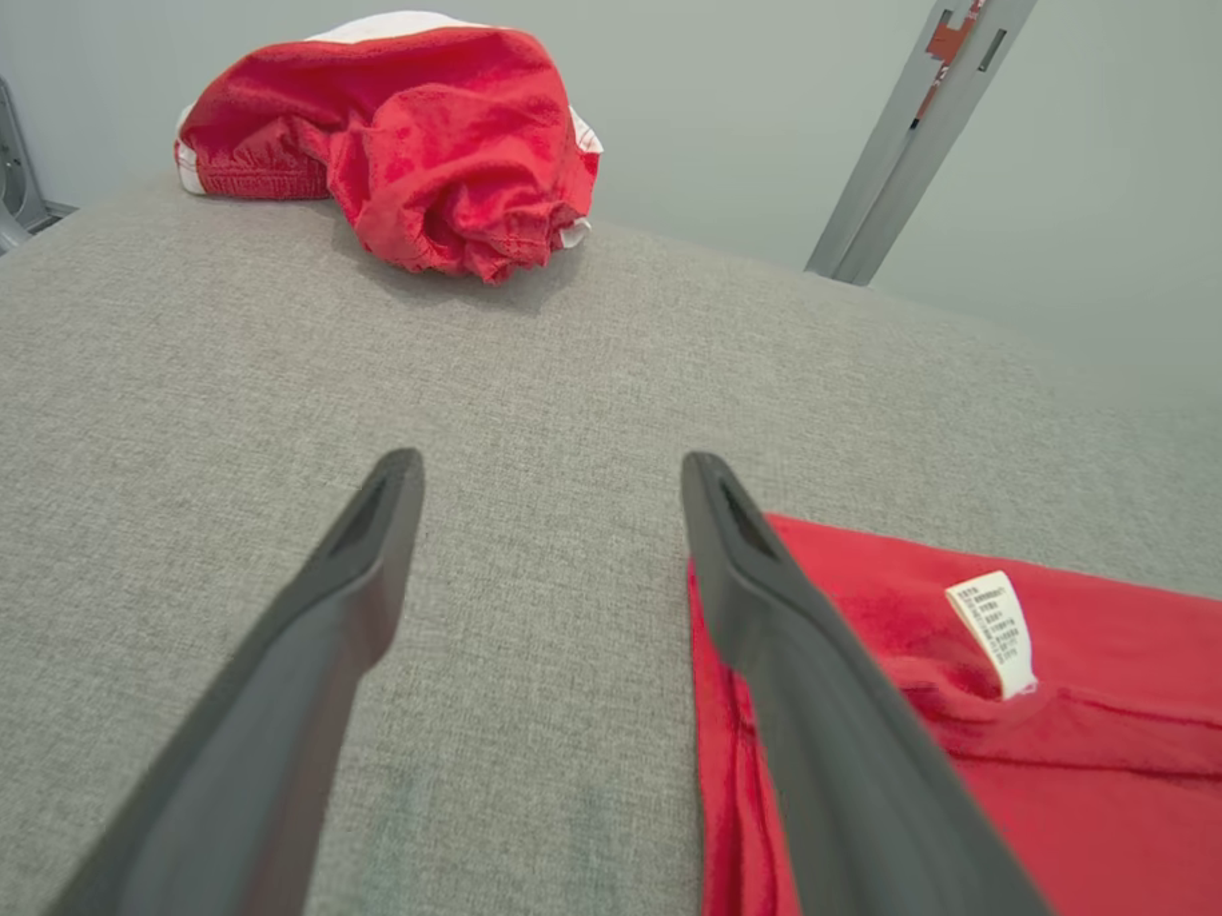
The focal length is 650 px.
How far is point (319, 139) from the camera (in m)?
0.336
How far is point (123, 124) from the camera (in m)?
0.737
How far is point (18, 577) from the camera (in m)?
0.185
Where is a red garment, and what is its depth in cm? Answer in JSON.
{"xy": [1177, 780], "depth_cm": 19.0}
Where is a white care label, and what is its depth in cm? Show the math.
Pixel: (987, 602)
Edge pixels: (973, 580), (1029, 691)
Apparent span = √((1029 - 973)² + (691 - 580)²) = 124 px
Actual span ≈ 3.2 cm
Depth = focal length × actual span / apparent span = 650 × 3.2 / 124 = 16.8 cm
